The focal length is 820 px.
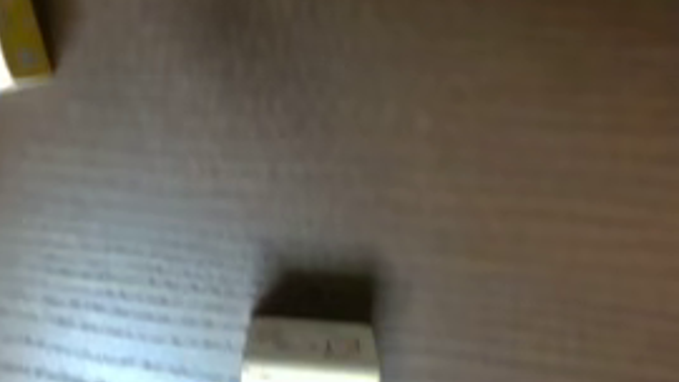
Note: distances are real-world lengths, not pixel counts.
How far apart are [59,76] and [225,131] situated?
0.042 metres

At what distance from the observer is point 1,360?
0.663 ft

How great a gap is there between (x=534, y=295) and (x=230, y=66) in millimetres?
91

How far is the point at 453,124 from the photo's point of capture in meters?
0.198

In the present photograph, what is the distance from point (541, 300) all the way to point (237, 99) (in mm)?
87

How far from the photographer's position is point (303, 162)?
0.648 feet

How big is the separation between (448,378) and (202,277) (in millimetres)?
66

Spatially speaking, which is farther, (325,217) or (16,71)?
(325,217)

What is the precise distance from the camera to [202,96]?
0.194 meters

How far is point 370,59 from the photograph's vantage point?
195mm

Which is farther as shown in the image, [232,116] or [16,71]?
[232,116]

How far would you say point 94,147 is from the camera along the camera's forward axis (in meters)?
0.194

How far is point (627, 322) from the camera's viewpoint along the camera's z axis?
0.208m

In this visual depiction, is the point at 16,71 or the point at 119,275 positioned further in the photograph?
the point at 119,275

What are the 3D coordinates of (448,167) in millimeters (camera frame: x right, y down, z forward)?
(24, -5, 200)

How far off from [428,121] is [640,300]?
2.59 inches

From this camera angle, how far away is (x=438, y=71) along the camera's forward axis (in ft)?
0.643

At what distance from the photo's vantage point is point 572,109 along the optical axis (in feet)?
0.653

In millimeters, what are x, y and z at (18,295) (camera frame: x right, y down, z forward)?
(-83, 27, 199)

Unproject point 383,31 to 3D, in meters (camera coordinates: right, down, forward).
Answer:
(0.009, -0.036, 0.194)

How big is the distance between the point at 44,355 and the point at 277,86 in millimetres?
92
